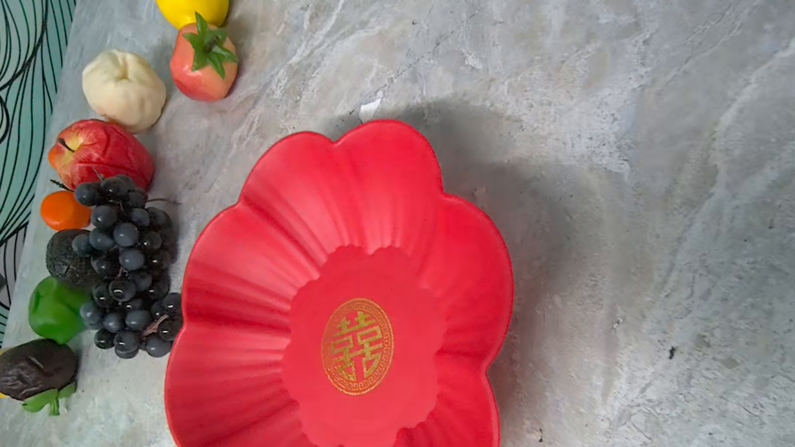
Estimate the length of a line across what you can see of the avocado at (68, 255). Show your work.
Physical size ≈ 5.4 cm
Endpoints: (62, 230), (76, 289)
Size in the image = √((76 − 62)² + (289 − 230)²) = 61 px
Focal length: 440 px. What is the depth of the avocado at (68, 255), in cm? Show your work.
Distance from the camera = focal length × physical size ÷ size in the image = 440 × 5.4 ÷ 61 = 39.0 cm
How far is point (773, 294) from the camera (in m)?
0.20
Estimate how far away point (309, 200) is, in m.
0.30
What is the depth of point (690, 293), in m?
0.21
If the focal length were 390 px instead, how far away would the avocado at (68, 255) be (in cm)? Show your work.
Distance from the camera = focal length × physical size ÷ size in the image = 390 × 5.4 ÷ 61 = 34.5 cm
